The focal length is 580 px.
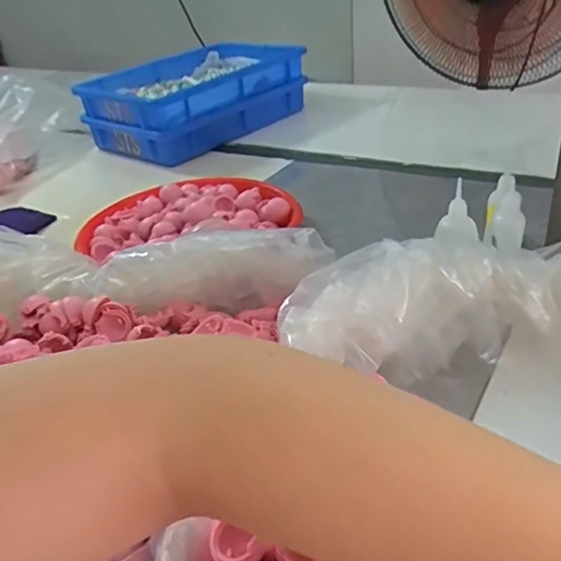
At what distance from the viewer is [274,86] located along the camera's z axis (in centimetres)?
103.9

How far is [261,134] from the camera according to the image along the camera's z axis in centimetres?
98.6

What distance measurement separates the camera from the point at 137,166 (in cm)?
93.0

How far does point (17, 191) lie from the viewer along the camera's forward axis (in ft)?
2.908

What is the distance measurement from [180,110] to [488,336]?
621mm

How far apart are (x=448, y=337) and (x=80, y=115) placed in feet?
2.678

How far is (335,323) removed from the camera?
37.9 centimetres

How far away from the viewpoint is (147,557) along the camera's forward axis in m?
0.294

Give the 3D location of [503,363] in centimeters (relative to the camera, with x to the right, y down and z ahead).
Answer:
(17.3, 6.5, 44.8)

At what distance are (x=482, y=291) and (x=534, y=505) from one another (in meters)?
0.260

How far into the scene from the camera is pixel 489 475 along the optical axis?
19.4 cm

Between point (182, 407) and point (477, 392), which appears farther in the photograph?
point (477, 392)

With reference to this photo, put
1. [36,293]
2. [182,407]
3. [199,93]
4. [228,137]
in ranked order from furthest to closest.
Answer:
[228,137] > [199,93] > [36,293] > [182,407]

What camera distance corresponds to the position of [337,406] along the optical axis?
201 millimetres

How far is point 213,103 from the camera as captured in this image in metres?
0.938

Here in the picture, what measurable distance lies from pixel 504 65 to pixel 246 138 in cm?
68.6

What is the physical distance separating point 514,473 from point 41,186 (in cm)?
89.7

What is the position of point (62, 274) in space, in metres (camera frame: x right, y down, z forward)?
(-0.200, -0.005, 0.530)

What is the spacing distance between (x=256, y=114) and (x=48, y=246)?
574mm

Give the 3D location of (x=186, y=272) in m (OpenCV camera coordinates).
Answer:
(-0.078, -0.007, 0.481)

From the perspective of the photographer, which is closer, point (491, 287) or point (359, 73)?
point (491, 287)

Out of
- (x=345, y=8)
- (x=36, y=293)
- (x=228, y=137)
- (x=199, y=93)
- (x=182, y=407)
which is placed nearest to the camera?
(x=182, y=407)

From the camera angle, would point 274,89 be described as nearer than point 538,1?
Yes
